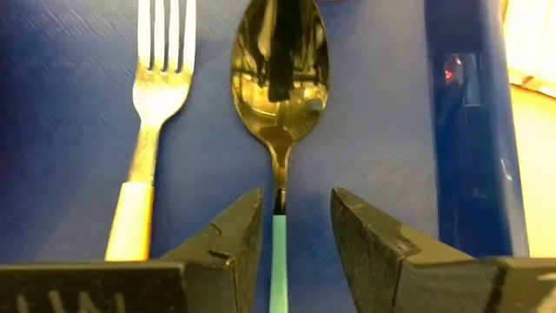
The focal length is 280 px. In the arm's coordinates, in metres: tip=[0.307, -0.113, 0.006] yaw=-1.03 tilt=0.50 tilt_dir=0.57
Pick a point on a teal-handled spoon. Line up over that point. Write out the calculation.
Teal-handled spoon: pixel (280, 78)
Going straight down, the gripper lands at: (300, 201)
Gap right in the image ~ -0.009 m
Gap up in the image ~ 0.053 m
Image right, in the arm's axes = (cos(yaw), sin(yaw)) = (cos(-1.03), sin(-1.03)) = (0.515, -0.857)
Image up, in the arm's axes = (-sin(yaw), cos(yaw)) = (0.857, 0.515)
Move = gap right * image right + gap up * image up = -0.009 * (0.515, -0.857) + 0.053 * (0.857, 0.515) = (0.041, 0.035) m
New position = tip + move = (0.307, -0.113) + (0.041, 0.035) = (0.348, -0.078) m
Length of the move = sqrt(0.041**2 + 0.035**2) = 0.054 m
Already lined up (within 0.02 m)? 0.054 >= 0.02, so no
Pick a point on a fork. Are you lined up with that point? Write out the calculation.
Fork: pixel (156, 96)
Going straight down, the gripper lands at: (300, 201)
Gap right in the image ~ -0.065 m
Gap up in the image ~ 0.046 m
Image right, in the arm's axes = (cos(yaw), sin(yaw)) = (cos(-1.03), sin(-1.03)) = (0.515, -0.857)
Image up, in the arm's axes = (-sin(yaw), cos(yaw)) = (0.857, 0.515)
Move = gap right * image right + gap up * image up = -0.065 * (0.515, -0.857) + 0.046 * (0.857, 0.515) = (0.006, 0.079) m
New position = tip + move = (0.307, -0.113) + (0.006, 0.079) = (0.313, -0.034) m
Length of the move = sqrt(0.006**2 + 0.079**2) = 0.079 m
Lined up (within 0.02 m)? 0.079 >= 0.02, so no
